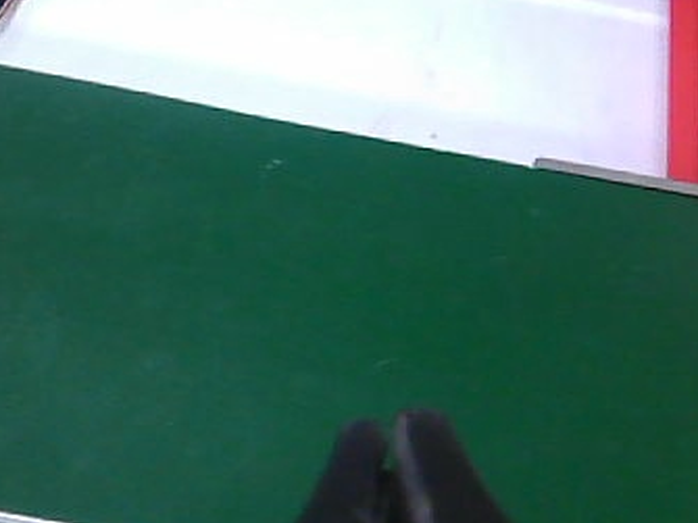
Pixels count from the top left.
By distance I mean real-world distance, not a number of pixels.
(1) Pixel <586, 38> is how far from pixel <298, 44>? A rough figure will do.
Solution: The distance from pixel <298, 44> to pixel <586, 38> is 137 millimeters.
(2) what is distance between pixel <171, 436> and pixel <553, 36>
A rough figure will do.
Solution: The distance of pixel <171, 436> from pixel <553, 36> is about 280 millimeters.
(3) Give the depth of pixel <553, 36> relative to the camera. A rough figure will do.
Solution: Pixel <553, 36> has a depth from the camera of 479 millimeters.
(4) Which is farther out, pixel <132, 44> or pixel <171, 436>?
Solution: From the camera's viewpoint, the farther of pixel <132, 44> and pixel <171, 436> is pixel <132, 44>.
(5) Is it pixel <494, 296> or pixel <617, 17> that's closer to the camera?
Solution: Comparing pixel <494, 296> and pixel <617, 17>, the smaller distance from the camera belongs to pixel <494, 296>.
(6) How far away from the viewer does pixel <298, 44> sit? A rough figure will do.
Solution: Pixel <298, 44> sits 463 millimeters from the camera.
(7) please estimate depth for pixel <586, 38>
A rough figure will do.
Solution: The photo places pixel <586, 38> at a depth of 480 millimeters.
